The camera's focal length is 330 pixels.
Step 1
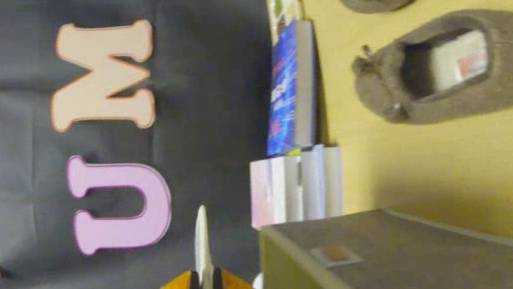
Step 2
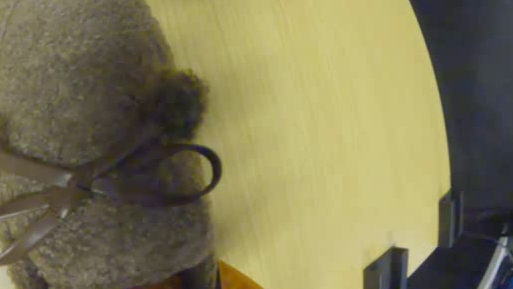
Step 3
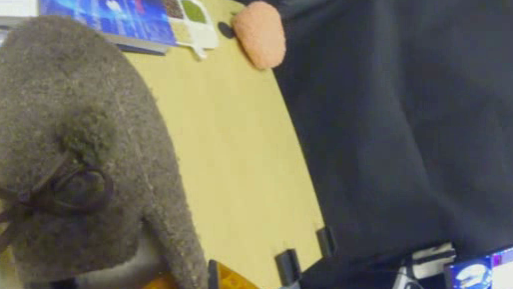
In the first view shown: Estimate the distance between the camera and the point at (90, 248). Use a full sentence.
Looking through the camera, the point at (90, 248) is about 85.2 centimetres away.
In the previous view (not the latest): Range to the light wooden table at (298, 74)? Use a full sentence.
As far as I can tell, the light wooden table at (298, 74) is 23.6 centimetres from the camera.
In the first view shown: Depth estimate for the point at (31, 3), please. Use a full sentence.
The point at (31, 3) sits 82.0 centimetres from the camera.
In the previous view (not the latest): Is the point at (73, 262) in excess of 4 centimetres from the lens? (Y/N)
Y.
